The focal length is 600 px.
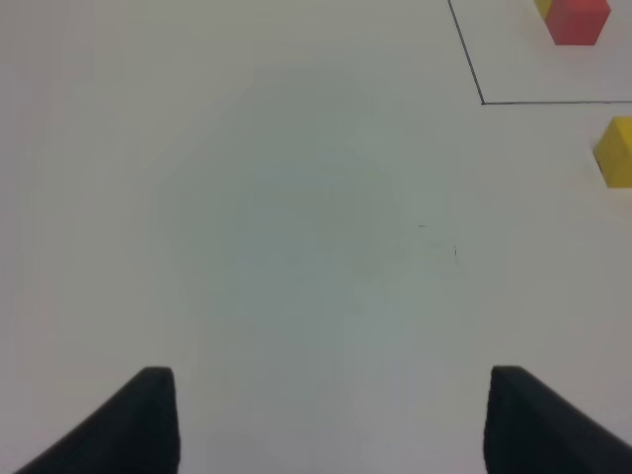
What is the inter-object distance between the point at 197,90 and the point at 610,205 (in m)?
0.34

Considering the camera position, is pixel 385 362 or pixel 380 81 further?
pixel 380 81

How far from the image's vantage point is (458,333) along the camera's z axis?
38.3 cm

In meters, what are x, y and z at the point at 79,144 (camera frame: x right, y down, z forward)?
(-0.181, -0.069, 0.467)

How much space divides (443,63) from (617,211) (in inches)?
7.74

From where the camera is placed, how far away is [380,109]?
0.50m

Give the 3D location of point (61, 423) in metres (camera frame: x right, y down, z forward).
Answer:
(-0.142, 0.106, 0.341)

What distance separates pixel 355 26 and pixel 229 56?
12.4 cm

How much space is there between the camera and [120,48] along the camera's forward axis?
0.54m

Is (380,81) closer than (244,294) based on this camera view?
No

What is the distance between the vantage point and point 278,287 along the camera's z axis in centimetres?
39.8

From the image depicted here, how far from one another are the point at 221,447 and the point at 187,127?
25.5 centimetres

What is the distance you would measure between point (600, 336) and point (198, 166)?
0.994 ft

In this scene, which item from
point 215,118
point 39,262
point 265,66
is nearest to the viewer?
point 39,262

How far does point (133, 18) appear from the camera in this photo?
56.1 centimetres

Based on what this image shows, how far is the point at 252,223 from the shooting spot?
16.87 inches

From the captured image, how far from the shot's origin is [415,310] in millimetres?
392

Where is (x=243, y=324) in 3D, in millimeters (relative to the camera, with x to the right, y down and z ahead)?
(-45, 57, 381)

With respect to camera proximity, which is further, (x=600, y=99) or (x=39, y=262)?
(x=600, y=99)

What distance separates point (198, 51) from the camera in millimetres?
537

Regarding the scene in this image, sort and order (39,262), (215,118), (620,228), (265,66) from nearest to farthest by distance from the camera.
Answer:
(39,262) → (620,228) → (215,118) → (265,66)

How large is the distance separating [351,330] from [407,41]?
301mm

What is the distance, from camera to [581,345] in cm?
38.2
